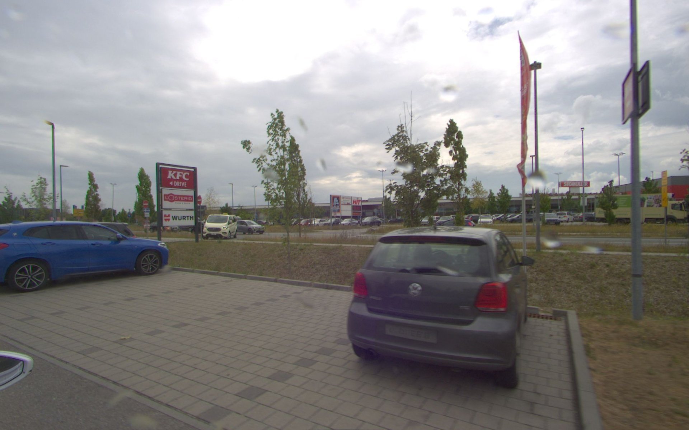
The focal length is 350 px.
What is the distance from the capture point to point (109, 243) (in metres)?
9.25

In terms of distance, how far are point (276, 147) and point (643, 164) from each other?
11.4 metres

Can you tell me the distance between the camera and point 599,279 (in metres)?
11.4

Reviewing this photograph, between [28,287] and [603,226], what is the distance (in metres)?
47.2

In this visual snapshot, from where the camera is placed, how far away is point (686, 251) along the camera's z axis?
14.0 metres

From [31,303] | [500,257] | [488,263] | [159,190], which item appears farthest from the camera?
[159,190]

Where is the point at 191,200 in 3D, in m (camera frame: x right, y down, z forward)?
(-9.15, -1.22, 21.05)

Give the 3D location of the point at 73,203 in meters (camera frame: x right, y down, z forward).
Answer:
(-51.25, -3.27, 66.60)

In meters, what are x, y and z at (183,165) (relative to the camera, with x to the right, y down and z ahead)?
(-9.41, -3.14, 20.59)

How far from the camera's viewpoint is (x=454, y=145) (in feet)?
62.2

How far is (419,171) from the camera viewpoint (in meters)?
10.1

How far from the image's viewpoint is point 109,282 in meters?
8.74

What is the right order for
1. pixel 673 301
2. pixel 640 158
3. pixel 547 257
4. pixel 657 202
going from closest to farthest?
pixel 640 158
pixel 673 301
pixel 547 257
pixel 657 202

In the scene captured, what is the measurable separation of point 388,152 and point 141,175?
33.2 metres

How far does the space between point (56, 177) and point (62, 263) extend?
11549 mm

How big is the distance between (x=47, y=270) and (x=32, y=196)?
27.5 metres

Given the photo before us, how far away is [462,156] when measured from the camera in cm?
1856

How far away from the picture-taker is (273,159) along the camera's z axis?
48.5 ft

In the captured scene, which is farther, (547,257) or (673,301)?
(547,257)

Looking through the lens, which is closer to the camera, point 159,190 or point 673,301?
point 673,301

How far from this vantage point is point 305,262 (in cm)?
1652

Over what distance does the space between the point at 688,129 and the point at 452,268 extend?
1040cm
